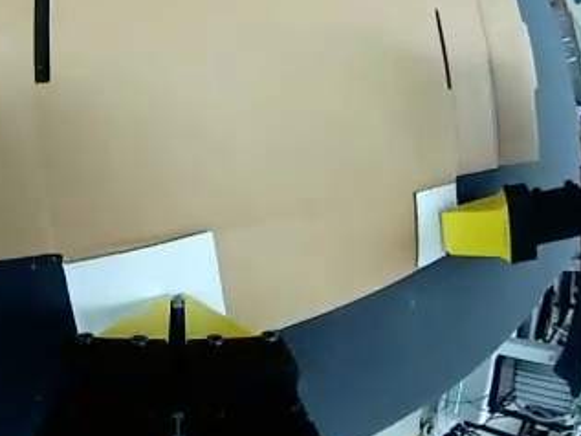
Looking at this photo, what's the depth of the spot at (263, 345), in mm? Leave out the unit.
84
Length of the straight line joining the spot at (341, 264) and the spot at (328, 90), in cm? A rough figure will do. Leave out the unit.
6
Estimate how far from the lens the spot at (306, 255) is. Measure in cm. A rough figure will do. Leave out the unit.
13
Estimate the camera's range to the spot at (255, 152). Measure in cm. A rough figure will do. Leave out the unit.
12
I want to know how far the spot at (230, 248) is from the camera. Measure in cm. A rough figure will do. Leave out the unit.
11
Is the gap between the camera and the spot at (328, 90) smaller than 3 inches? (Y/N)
N
